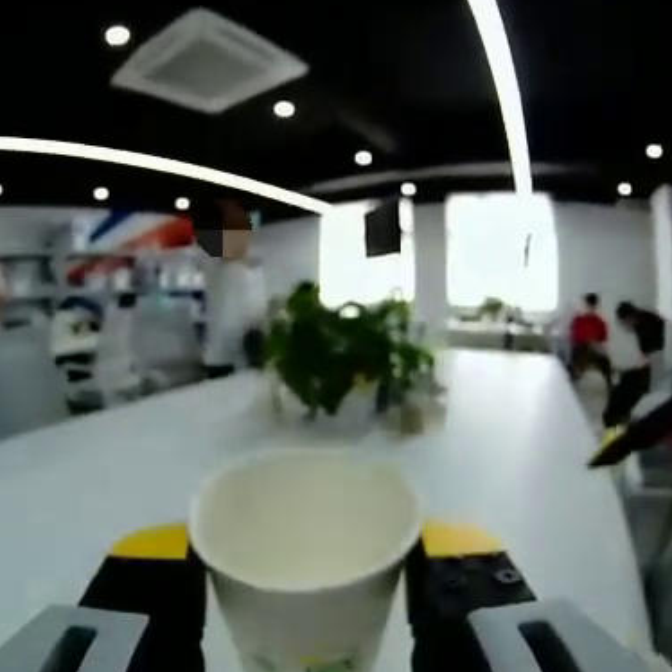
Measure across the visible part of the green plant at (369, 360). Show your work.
Actual size ≈ 36.1 cm
Opposite edges: (267, 340), (430, 372)
Size in the image = √((430 − 267)² + (372 − 340)²) = 166 px
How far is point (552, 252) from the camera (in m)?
4.175
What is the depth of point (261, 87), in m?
2.058
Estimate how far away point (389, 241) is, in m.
2.148
